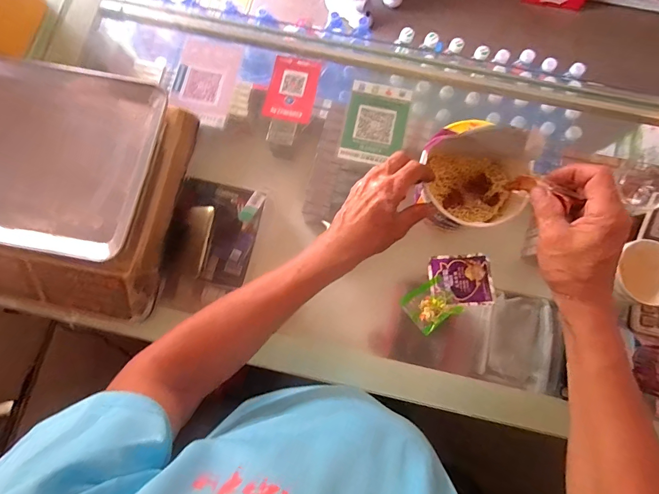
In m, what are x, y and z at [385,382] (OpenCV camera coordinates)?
(0.096, 0.233, 0.613)

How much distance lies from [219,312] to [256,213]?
41.5cm

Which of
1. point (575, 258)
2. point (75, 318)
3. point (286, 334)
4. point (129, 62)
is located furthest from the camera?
point (129, 62)

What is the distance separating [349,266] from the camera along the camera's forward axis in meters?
0.394

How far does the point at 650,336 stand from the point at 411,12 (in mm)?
1661

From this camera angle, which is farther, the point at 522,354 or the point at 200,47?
the point at 522,354

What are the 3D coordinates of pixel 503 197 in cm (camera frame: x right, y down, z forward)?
(23.0, -6.6, 47.0)

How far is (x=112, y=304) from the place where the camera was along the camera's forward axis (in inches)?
18.95

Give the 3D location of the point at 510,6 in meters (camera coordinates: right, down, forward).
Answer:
(0.856, -1.141, 1.682)

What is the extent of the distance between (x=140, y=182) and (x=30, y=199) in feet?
0.981

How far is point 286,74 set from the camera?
59.4cm

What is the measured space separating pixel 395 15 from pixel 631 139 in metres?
1.122

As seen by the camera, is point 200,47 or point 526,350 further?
point 526,350

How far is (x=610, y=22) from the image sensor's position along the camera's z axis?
5.486 ft

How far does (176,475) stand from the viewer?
0.217 meters

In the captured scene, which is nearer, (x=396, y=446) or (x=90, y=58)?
(x=396, y=446)

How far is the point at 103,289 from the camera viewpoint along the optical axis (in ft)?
1.516

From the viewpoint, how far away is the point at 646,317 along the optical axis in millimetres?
498

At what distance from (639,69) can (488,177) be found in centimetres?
201.0

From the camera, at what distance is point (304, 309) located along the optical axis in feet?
2.175

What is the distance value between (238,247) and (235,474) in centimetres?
52.3

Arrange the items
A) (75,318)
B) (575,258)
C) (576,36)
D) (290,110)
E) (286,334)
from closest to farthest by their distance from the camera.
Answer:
(575,258) < (75,318) < (290,110) < (286,334) < (576,36)

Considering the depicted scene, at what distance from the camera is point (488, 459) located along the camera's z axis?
1026 mm
